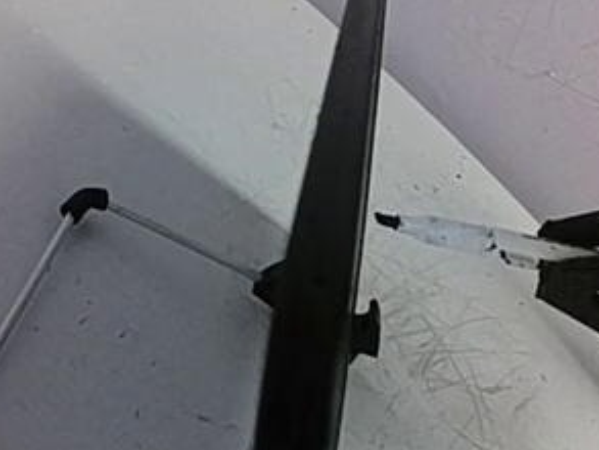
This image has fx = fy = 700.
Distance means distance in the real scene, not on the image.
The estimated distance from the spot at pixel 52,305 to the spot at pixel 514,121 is 53.6 centimeters.
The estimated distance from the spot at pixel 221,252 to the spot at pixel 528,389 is 23.7 centimeters.
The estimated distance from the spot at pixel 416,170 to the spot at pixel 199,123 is 21.1 centimeters.
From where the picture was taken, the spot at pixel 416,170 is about 57.2 centimeters away.
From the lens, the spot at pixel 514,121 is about 68.4 centimeters away.
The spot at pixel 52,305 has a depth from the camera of 27.9 centimeters.
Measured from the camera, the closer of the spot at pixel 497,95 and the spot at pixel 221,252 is the spot at pixel 221,252.
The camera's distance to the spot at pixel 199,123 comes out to 43.5 centimeters.
